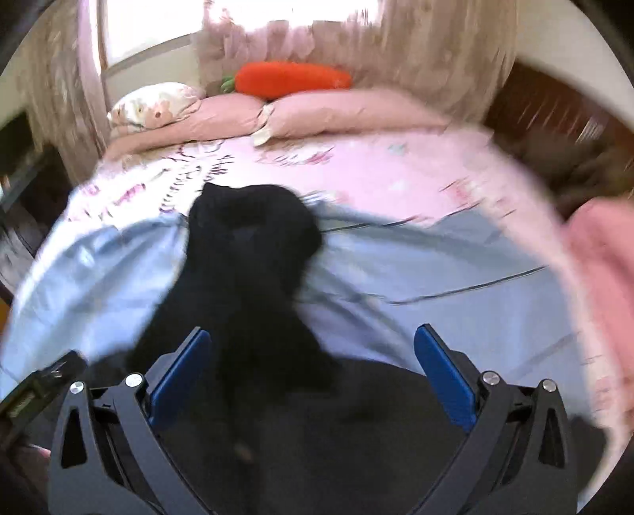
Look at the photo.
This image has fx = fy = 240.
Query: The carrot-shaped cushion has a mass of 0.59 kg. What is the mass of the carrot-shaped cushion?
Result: It is 0.59 kg.
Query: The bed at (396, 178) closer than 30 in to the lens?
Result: yes
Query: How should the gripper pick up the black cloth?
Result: Pinch a raised fold of the cloth between both fingers and lift slowly so it doesn't snag on the bedding.
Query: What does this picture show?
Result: It shows a gripper held over a bed where dark and blue fabrics lie on top of pink printed bedding.
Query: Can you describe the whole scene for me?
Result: A bed with a pink printed cover stands in front of a curtained window, with pillows and an orange carrot-shaped cushion at its head. Black and blue fabrics are spread over the bed. The two blue-padded fingers of a gripper reach in from the bottom of the view.
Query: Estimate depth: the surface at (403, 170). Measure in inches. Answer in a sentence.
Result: The estimated depth of the surface at (403, 170) from the camera is 22.0 in.
